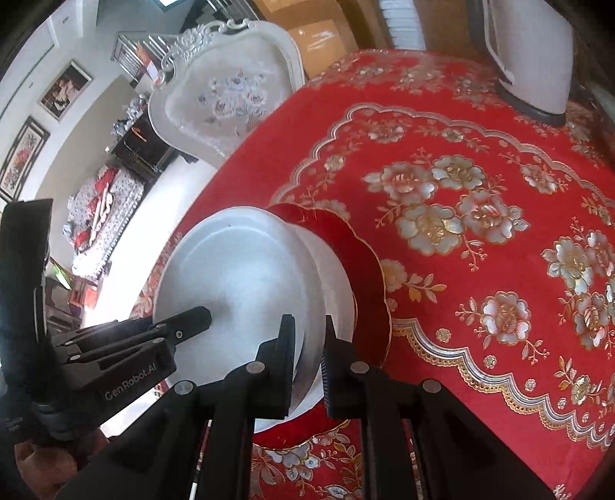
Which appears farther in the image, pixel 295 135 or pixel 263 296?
pixel 295 135

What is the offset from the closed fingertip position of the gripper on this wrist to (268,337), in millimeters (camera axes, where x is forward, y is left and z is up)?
(26, 26, -16)

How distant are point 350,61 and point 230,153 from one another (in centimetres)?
46.2

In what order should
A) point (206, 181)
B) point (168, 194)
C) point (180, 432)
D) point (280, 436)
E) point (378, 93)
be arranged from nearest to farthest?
point (180, 432), point (280, 436), point (378, 93), point (206, 181), point (168, 194)

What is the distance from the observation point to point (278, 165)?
30.9 cm

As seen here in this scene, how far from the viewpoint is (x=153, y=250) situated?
1.791m

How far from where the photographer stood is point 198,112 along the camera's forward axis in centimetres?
54.3

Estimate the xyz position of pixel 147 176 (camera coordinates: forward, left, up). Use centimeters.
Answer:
(235.3, 196.9, 106.1)

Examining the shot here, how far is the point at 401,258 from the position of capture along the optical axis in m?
0.192

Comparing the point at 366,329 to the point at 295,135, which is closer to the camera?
the point at 366,329

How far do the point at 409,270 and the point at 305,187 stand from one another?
0.503 ft

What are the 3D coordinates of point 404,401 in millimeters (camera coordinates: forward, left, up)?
(64, -33, -47)

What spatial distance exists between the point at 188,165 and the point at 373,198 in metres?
2.494

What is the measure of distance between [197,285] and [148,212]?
2.663m

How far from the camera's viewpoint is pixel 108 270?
88.29 inches

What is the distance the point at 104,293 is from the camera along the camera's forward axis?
6.829ft

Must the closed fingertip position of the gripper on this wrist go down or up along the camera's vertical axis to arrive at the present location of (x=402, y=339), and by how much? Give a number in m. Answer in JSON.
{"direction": "down", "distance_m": 0.024}

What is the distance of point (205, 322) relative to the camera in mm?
157

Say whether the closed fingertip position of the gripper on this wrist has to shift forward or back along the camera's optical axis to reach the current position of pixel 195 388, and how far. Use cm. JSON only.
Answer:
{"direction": "back", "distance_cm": 6.2}

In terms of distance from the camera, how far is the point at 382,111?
27.5 centimetres

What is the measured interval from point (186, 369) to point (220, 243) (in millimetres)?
93

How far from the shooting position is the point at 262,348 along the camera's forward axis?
93 mm

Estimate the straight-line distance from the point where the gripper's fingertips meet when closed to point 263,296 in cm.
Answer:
4.6

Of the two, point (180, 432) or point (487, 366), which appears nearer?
point (180, 432)

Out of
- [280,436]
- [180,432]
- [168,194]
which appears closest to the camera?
[180,432]

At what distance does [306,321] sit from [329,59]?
42.99 inches

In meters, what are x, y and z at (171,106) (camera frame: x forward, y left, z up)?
(0.491, 0.382, 0.442)
